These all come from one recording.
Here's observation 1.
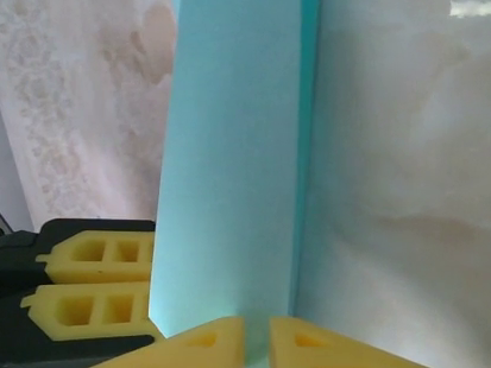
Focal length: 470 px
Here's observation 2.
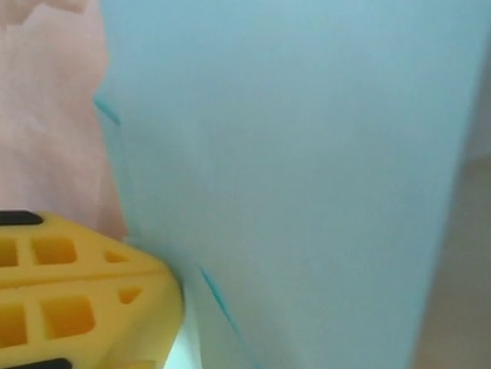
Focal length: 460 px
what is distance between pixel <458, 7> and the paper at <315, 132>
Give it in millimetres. 26mm
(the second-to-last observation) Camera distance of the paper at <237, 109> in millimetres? 97mm
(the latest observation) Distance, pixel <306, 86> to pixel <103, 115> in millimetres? 54mm
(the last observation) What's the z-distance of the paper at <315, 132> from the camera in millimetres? 78mm
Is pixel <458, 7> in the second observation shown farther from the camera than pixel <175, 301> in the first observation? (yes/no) no
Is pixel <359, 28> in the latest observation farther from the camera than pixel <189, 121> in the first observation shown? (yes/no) no
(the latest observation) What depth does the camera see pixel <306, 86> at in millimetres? 76mm
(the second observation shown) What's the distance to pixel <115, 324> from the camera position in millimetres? 88mm
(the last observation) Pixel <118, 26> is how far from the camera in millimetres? 97mm
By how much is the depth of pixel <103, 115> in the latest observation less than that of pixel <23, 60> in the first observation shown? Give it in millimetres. 257mm
